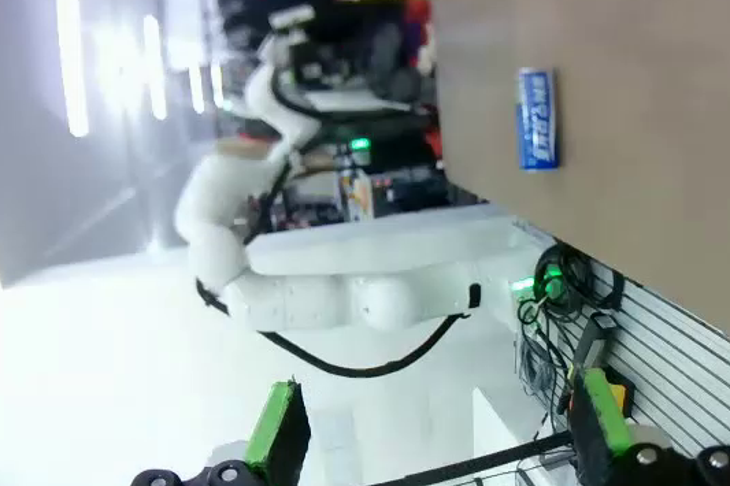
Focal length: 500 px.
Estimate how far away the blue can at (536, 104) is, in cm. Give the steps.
Physical span ≈ 12.9 cm
Opposite edges: (535, 68), (539, 169)
Span in the image = √((539 − 535)² + (169 − 68)²) = 101 px
Depth = focal length × physical span ÷ span in the image = 500 × 12.9 ÷ 101 = 63.9 cm
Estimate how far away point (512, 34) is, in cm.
68.3
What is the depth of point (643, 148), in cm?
46.9
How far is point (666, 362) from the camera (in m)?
0.64
